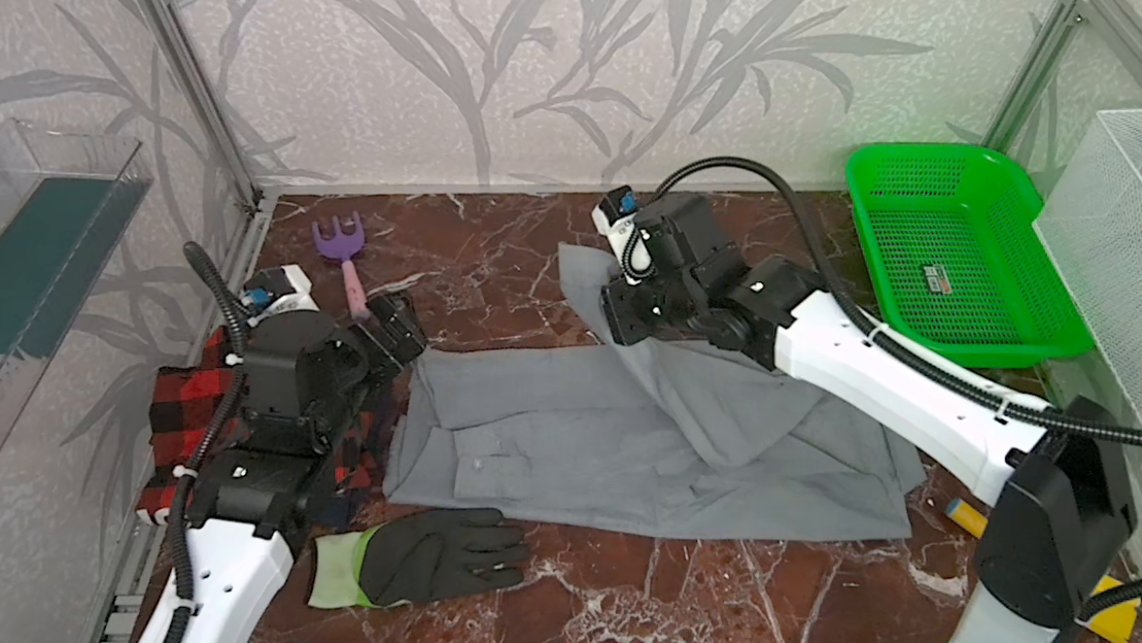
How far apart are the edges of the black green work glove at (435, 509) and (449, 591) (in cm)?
9.1
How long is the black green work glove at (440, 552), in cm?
19.3
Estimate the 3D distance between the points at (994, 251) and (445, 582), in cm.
92.6
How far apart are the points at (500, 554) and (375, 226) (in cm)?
56.6
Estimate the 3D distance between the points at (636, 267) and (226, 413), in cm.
37.6
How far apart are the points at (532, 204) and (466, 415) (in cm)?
40.3
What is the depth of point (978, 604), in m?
0.57
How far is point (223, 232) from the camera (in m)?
1.23
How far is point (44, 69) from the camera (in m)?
0.82
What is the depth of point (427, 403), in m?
0.98
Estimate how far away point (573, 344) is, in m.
1.06
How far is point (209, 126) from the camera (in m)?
1.13
